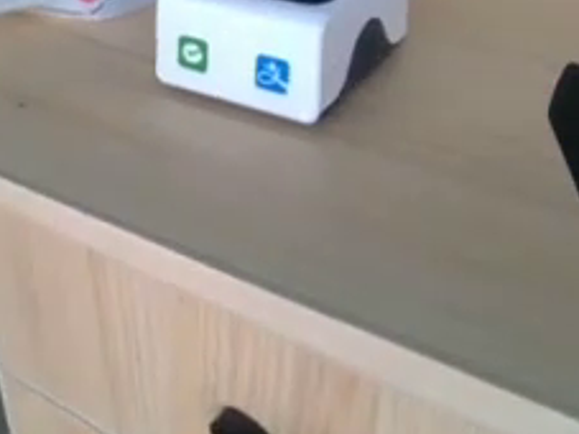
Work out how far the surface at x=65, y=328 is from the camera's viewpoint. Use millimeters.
about 414 mm
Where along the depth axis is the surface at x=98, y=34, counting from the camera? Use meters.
about 0.495 m
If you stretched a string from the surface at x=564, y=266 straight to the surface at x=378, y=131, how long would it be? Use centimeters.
about 11.3 cm
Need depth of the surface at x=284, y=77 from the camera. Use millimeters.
about 396 mm
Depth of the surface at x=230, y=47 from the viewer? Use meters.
about 0.402 m
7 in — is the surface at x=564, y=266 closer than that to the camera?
no
